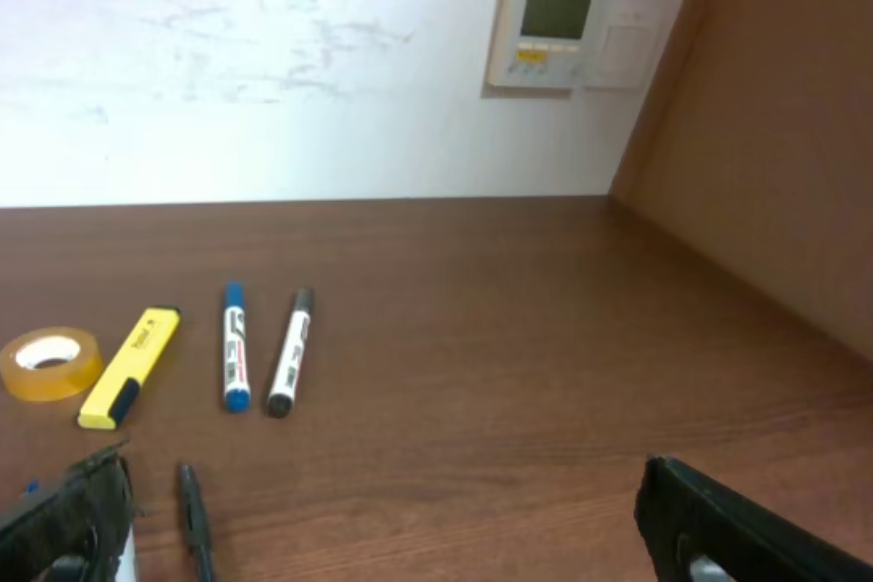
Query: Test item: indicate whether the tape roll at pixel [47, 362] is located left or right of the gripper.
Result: left
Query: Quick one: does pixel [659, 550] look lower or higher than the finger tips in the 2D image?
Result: lower
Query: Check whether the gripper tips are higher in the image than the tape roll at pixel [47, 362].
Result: no
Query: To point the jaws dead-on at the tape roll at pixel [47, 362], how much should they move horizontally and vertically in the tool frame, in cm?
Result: 23 left, then 12 down
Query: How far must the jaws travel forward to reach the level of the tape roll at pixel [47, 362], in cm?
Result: 22
